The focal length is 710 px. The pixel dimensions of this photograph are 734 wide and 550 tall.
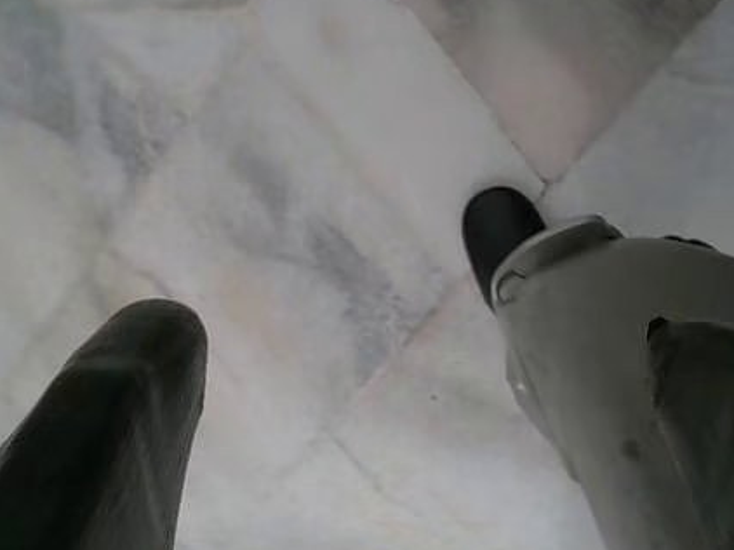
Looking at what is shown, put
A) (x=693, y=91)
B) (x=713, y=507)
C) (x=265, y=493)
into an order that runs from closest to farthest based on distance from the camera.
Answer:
(x=713, y=507) → (x=693, y=91) → (x=265, y=493)

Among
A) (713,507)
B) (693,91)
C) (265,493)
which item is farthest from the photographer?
(265,493)

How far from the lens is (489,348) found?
618 millimetres

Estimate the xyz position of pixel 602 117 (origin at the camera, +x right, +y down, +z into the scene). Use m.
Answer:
(0.194, -0.130, 0.578)

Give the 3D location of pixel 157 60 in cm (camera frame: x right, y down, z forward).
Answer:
(-18.9, -19.5, 63.4)

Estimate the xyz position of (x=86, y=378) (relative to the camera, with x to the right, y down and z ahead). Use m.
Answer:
(-0.029, 0.011, 0.073)

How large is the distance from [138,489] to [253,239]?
0.579 metres

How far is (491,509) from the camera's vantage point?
63.9 cm

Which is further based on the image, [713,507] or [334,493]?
[334,493]

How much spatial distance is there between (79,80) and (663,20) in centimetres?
51.3

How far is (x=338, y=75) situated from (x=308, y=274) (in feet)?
0.578

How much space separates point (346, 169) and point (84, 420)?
0.561 meters

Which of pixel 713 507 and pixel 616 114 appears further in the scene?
pixel 616 114

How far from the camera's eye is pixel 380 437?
2.119 ft

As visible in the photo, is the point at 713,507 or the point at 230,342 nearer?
the point at 713,507

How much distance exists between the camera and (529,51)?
580 millimetres

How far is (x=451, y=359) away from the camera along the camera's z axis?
62.6cm

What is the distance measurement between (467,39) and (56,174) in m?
0.399

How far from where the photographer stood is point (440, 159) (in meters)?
0.603

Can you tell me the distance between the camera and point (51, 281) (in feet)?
2.234

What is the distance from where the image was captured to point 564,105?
58.1cm

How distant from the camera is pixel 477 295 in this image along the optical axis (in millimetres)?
614

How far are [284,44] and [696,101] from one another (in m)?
0.346
